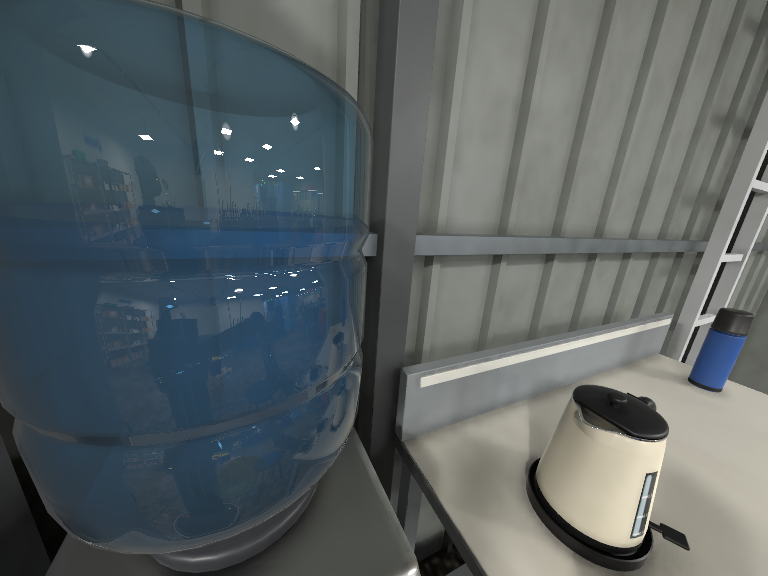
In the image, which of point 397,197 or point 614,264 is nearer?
point 397,197

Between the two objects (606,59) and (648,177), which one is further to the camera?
(648,177)

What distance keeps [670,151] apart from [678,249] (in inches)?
15.09

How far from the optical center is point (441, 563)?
1068mm

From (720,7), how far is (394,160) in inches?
53.54

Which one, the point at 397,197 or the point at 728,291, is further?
the point at 728,291

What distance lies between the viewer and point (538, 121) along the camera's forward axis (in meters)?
0.72

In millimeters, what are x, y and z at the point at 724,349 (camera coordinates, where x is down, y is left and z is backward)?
(188, -1041, -851)

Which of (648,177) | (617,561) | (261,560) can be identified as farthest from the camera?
(648,177)

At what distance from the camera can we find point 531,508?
1.620ft

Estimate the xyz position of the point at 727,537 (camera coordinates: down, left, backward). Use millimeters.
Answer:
(420, -579, -469)

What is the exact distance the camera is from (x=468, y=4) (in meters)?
0.54

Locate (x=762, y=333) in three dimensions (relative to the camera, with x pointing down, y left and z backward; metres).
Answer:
(0.352, -2.932, -2.157)

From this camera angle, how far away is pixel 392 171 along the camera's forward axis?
0.48 m

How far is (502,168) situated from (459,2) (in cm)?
34.0

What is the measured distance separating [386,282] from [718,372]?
1.12 metres

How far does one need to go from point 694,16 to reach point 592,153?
21.85 inches

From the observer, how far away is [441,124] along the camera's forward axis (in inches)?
23.66

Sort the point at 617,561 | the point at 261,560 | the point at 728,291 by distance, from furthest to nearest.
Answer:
the point at 728,291 → the point at 617,561 → the point at 261,560

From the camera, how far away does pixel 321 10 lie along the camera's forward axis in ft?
1.51

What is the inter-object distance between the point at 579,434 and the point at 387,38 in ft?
2.30

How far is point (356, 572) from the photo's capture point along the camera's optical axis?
249 millimetres

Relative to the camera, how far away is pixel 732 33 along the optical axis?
958mm
